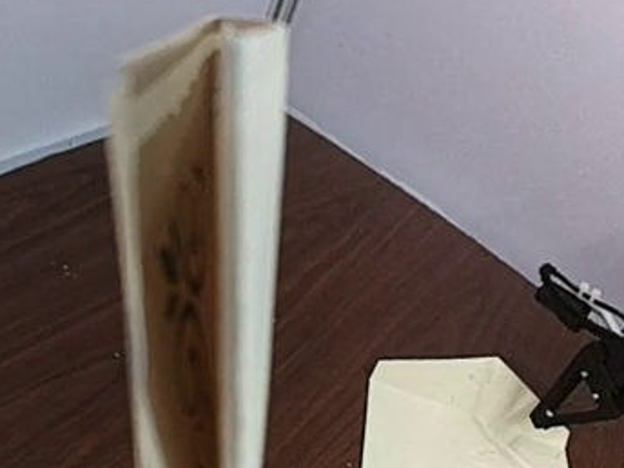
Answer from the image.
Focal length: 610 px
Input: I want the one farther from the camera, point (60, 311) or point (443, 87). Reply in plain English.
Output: Point (443, 87), I'd say.
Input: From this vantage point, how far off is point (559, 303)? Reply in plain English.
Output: I'd estimate 53.2 cm.
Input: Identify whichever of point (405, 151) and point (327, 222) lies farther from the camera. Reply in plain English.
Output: Point (405, 151) is deeper.
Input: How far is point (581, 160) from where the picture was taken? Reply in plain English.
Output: I'd estimate 74.1 cm.
